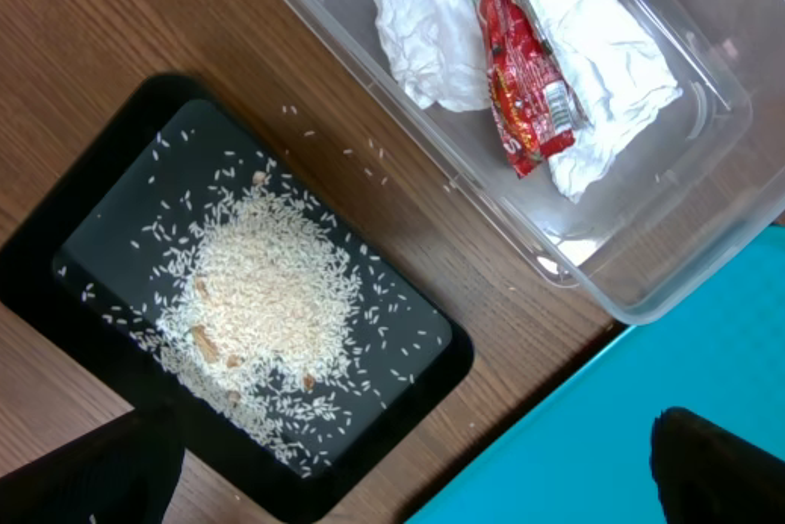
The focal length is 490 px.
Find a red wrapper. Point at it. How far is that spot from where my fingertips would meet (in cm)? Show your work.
Where the fingertips would meet: pixel (415, 427), depth ≈ 9.5 cm
Red wrapper: pixel (534, 108), depth ≈ 31.7 cm
Ahead = object depth − fingertip depth = 31.7 − 9.5 = 22.2 cm
Right of the fingertips ≈ 7.5 cm
Down from the fingertips ≈ -12.7 cm
Straight-line distance = √(ahead² + right² + down²) = √(22.2² + 7.5² + (-12.7)²) = 26.7 cm
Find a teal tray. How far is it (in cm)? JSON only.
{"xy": [773, 356], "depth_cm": 38.4}
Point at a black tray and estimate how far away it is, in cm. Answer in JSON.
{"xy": [64, 253], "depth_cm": 34.0}
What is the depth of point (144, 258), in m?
0.343
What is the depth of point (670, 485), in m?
0.090
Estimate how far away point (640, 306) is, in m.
0.270
